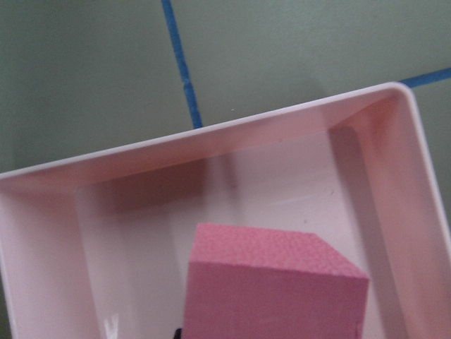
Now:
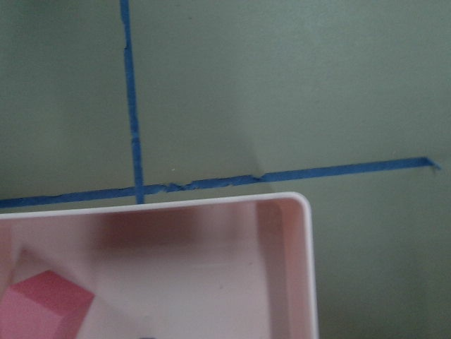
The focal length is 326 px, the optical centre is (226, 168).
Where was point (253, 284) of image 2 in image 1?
[338, 214]
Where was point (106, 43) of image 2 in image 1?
out of view
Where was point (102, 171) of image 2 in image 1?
[158, 123]
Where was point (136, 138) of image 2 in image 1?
[188, 84]
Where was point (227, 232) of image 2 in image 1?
[302, 164]
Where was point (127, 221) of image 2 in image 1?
[193, 170]
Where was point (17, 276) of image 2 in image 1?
[86, 246]
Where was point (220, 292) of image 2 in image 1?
[304, 228]
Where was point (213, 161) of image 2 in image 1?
[273, 93]
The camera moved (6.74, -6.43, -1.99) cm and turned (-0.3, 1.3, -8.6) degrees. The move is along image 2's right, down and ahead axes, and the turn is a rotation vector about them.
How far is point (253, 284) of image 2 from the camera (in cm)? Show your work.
Match in image 1: (338, 214)
Lens distortion: small
Corrected for the turn = (338, 214) rotated by (0.3, -1.3, 8.6) degrees = (322, 227)
Disparity in x = 322 − 253 = 69 px
Pixels from centre = 322 − 226 = 96 px
Depth = (focal length × move right − pixels from centre × move ahead) ÷ disparity = (326 × 6.74 − 96 × (-1.99)) ÷ 69 = (2197.24 − (-191.04)) ÷ 69 = 2388.28 ÷ 69 = 34.6 cm
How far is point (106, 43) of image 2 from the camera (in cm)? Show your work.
Match in image 1: out of view, so can't triangulate
Depth ≈ 37.9 cm
